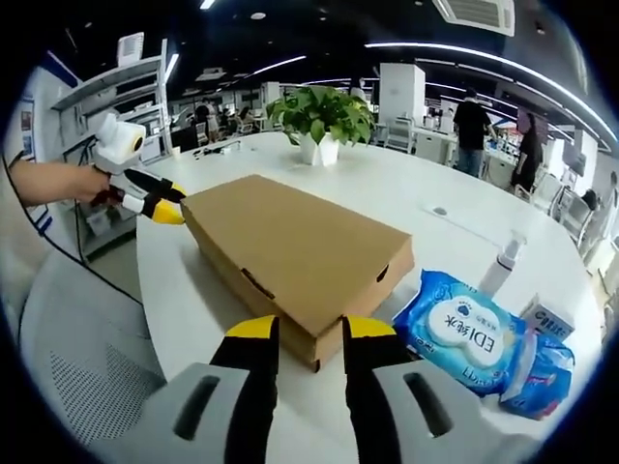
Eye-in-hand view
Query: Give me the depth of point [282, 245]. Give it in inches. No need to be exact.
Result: 7
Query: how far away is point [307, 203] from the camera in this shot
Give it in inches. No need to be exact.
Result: 10
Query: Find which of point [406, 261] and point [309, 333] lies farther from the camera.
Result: point [406, 261]
